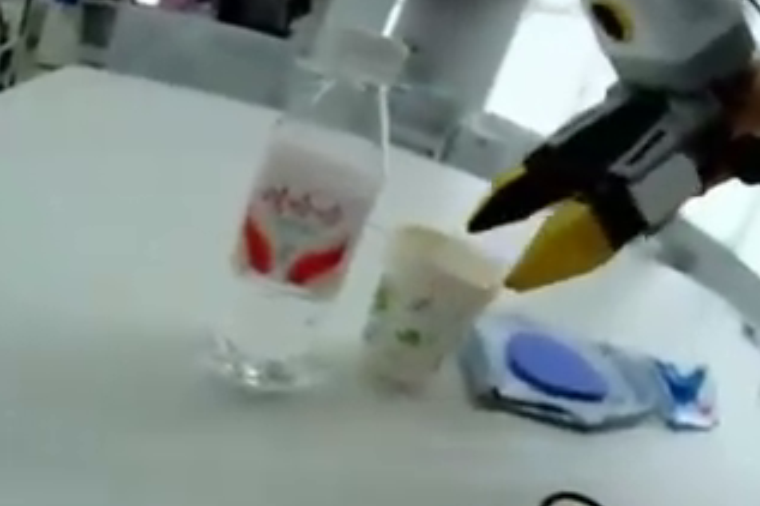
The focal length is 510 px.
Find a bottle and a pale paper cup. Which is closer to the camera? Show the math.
Bottle: pixel (317, 185), depth ≈ 20.0 cm
Pale paper cup: pixel (439, 281), depth ≈ 25.9 cm
Compare the depths: 20.0 < 25.9
Closer: bottle
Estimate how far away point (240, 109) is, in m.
0.899
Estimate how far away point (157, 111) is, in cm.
69.7
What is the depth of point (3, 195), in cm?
33.7
